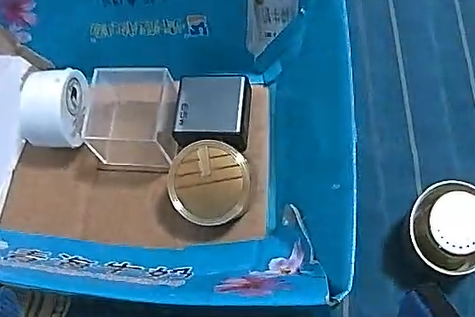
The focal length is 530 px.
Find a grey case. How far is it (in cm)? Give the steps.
Position in the image: (211, 106)
Endpoints: (176, 108), (248, 113)
Apparent span = sqrt((248 - 176)**2 + (113 - 108)**2) = 72 px
Actual span ~ 5.8 cm
Depth = focal length * actual span / apparent span = 530 * 5.8 / 72 = 42.7 cm
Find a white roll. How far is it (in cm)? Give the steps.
Position in the image: (54, 119)
Endpoints: (51, 148), (55, 69)
Apparent span = sqrt((55 - 51)**2 + (148 - 69)**2) = 79 px
Actual span ~ 6.5 cm
Depth = focal length * actual span / apparent span = 530 * 6.5 / 79 = 43.6 cm
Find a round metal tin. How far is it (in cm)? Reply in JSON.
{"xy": [454, 226], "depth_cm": 33.1}
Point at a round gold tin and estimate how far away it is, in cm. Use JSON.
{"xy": [209, 191], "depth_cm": 37.8}
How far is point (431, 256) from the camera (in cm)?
33.3
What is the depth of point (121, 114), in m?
0.454
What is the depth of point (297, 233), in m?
0.349
